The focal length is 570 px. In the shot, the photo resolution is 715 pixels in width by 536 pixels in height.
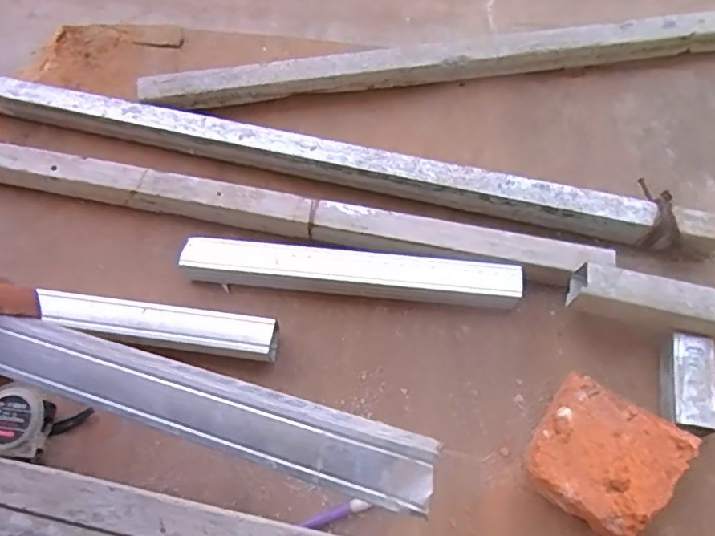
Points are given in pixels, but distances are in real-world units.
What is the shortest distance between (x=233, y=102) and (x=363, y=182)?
0.201 m

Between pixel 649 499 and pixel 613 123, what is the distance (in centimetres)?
43.7

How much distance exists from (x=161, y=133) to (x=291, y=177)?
0.164m

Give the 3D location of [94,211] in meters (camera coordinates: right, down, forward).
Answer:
(-0.310, -0.066, 0.655)

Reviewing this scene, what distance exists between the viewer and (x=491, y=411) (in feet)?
1.811

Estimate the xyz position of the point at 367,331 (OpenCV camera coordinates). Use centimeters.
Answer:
(0.9, 6.6, 59.0)

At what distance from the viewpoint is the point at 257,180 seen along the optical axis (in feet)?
2.138

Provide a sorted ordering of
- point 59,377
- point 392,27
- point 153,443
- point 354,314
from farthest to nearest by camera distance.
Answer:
point 392,27
point 354,314
point 153,443
point 59,377

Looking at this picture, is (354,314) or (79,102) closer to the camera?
(354,314)

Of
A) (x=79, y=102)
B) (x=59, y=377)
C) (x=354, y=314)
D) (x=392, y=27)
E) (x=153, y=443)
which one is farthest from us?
(x=392, y=27)

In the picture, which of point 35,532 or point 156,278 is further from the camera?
point 156,278

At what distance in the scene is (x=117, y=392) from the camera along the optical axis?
340 mm

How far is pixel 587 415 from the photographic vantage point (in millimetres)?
501

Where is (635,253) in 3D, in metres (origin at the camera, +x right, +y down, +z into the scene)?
(0.296, -0.015, 0.630)

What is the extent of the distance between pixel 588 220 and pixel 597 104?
8.13 inches

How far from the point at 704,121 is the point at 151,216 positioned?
66.2 cm

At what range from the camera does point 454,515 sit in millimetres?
512

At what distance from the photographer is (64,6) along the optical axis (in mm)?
843

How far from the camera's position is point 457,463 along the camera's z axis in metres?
0.531

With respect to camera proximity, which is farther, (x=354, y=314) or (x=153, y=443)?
(x=354, y=314)

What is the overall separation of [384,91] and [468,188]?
0.624ft

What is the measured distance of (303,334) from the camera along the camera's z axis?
0.601 m

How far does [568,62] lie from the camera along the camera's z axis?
2.402 ft
